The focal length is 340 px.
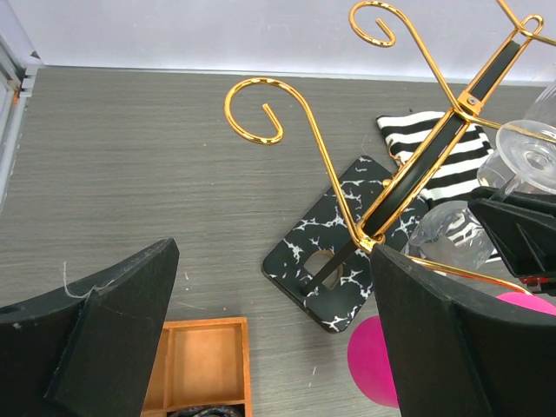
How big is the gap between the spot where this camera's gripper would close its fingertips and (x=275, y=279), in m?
0.309

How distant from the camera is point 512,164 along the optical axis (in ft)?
0.773

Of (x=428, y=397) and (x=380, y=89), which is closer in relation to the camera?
(x=428, y=397)

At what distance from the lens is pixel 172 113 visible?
1.841ft

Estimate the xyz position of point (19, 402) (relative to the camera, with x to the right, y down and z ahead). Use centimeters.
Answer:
(-4.9, 3.6, 6.3)

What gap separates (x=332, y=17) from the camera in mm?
568

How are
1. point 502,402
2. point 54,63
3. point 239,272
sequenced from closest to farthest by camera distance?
point 502,402
point 239,272
point 54,63

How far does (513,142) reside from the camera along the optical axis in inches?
9.62

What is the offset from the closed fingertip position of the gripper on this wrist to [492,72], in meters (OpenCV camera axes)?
(0.184, -0.134, 0.137)

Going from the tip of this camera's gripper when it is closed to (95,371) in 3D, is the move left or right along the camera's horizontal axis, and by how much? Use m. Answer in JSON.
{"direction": "left", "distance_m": 0.043}

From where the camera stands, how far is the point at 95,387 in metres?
0.084

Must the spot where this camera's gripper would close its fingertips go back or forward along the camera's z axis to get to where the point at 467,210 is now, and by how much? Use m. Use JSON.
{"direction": "forward", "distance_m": 0.170}

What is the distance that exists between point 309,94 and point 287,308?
388mm

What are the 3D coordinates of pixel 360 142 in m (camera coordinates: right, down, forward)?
(0.144, -0.119, 0.594)

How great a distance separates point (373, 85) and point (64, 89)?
0.549m

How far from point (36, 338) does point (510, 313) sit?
3.79 inches

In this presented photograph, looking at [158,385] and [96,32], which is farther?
[96,32]

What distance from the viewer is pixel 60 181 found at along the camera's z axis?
48.2 cm

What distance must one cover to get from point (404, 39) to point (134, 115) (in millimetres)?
501

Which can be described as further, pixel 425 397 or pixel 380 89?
pixel 380 89

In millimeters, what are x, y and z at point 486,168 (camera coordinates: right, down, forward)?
(269, -53, 435)

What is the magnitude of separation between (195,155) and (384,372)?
0.402 meters

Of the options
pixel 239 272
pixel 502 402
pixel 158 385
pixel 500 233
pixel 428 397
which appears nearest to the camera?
pixel 502 402

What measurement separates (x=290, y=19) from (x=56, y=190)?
1.477 feet

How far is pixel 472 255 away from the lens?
31.7cm

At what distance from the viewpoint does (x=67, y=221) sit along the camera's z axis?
46.0 cm

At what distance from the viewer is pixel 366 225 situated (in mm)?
242
